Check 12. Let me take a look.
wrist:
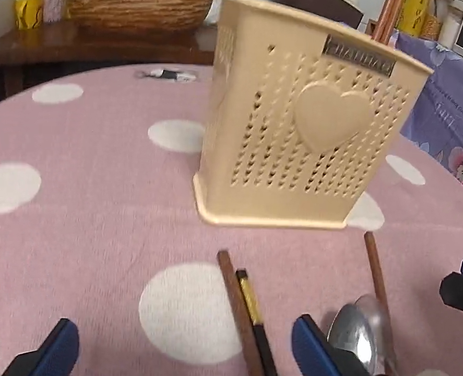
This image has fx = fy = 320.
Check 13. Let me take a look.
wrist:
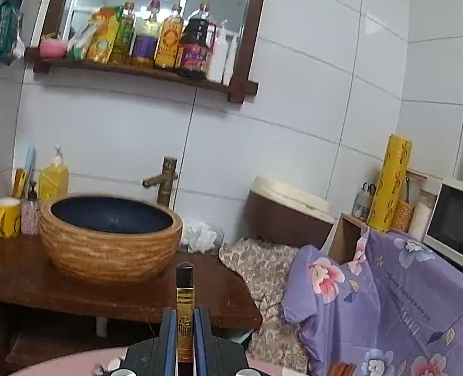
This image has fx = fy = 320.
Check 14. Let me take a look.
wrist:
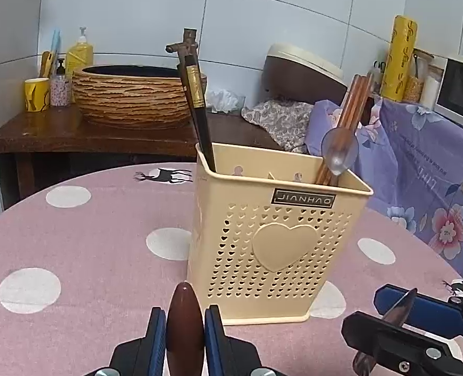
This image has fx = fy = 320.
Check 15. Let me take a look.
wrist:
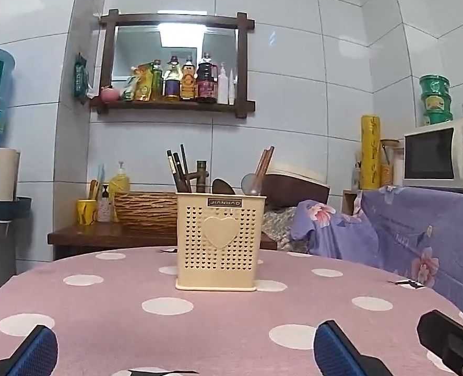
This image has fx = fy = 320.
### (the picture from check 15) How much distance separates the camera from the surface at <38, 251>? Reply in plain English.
1.009 m or so.

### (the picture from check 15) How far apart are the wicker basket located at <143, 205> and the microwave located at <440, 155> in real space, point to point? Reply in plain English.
Best guess: 1.104 m.

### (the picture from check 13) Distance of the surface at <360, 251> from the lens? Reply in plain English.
About 1.081 m.

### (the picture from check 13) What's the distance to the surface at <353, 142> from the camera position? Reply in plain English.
I'd say 1.258 m.

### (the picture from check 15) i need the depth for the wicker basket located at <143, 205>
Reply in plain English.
That's 1.051 m.

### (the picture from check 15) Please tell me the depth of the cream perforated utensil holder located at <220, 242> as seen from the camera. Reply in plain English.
Roughly 0.497 m from the viewpoint.

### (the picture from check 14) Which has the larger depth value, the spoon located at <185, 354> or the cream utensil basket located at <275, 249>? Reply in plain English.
Probably the cream utensil basket.

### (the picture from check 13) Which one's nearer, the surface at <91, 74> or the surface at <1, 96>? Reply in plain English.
The surface at <1, 96> is closest.

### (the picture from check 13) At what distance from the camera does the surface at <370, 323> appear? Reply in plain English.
0.861 m.

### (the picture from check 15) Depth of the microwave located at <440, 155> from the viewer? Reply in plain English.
The microwave located at <440, 155> sits about 1.015 m away.

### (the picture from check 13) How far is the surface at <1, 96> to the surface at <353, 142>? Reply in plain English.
roughly 1.280 m

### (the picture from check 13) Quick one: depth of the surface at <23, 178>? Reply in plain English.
Around 0.872 m.

